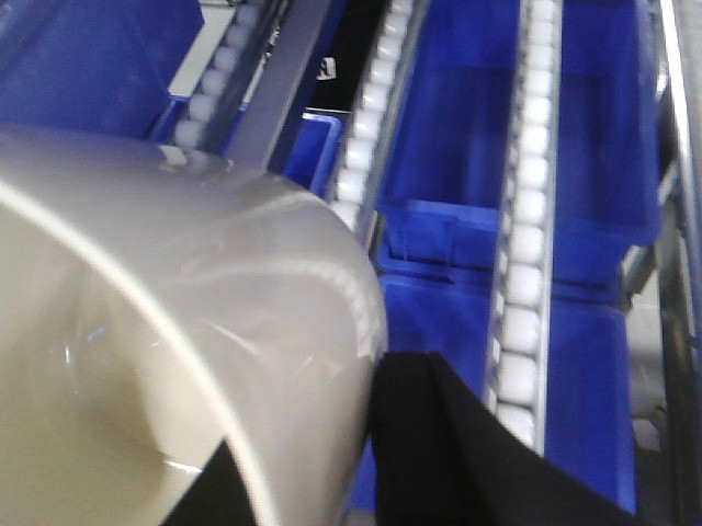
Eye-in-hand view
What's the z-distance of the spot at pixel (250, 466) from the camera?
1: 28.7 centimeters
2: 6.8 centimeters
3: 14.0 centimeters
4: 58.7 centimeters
2

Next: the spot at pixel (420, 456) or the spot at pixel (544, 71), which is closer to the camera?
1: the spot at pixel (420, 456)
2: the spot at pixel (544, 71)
1

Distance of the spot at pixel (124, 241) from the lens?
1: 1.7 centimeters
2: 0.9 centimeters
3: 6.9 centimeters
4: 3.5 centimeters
3

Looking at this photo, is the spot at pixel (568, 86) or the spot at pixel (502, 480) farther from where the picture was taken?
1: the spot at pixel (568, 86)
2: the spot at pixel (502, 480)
1

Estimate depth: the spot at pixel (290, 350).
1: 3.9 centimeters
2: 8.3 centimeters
2

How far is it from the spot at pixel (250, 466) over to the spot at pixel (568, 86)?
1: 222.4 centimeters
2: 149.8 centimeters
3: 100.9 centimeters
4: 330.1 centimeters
3

